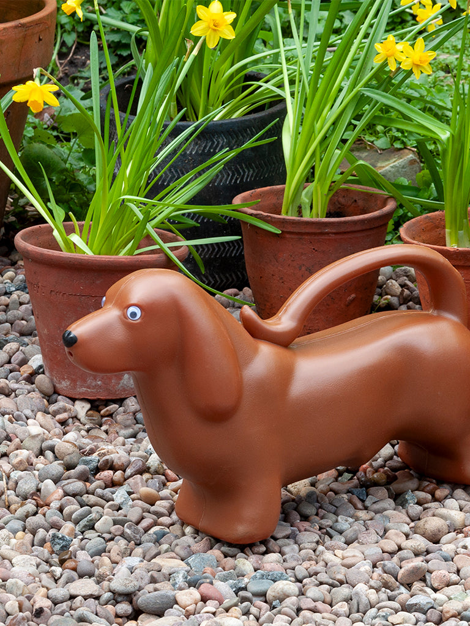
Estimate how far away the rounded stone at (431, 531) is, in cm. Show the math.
Edges: (414, 529), (448, 529)
Physical span ≈ 2.9 cm
Span in pixels = 448 - 414 = 34 px
Focal length ≈ 2210 px
Depth = focal length × physical span / span in pixels = 2210 × 2.9 / 34 = 188.5 cm
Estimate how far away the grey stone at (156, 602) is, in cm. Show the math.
Edges: (137, 602), (175, 602)
Physical span ≈ 3.1 cm
Span in pixels = 175 - 137 = 38 px
Depth = focal length × physical span / span in pixels = 2210 × 3.1 / 38 = 180.3 cm
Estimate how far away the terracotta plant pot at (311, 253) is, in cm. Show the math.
Edges: (232, 202), (396, 202)
Physical span ≈ 15.6 cm
Span in pixels = 396 - 232 = 164 px
Depth = focal length × physical span / span in pixels = 2210 × 15.6 / 164 = 210.2 cm
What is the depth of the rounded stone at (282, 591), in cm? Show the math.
Edges: (266, 598), (299, 587)
Physical span ≈ 2.8 cm
Span in pixels = √((299 - 266)² + (598 - 587)²) = 35 px
Depth = focal length × physical span / span in pixels = 2210 × 2.8 / 35 = 176.8 cm
